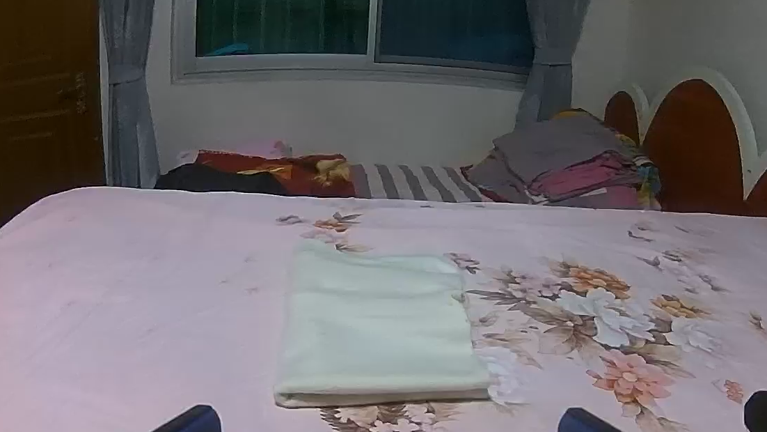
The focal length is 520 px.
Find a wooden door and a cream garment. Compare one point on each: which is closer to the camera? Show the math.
Wooden door: pixel (35, 46), depth ≈ 173.0 cm
Cream garment: pixel (376, 328), depth ≈ 46.9 cm
Comparison: 46.9 < 173.0
Closer: cream garment
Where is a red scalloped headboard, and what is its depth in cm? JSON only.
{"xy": [704, 143], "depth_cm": 158.9}
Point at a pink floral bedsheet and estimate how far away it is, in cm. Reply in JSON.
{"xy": [77, 304], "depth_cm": 52.4}
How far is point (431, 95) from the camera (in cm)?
222.5
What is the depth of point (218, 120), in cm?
212.9
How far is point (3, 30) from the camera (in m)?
1.65
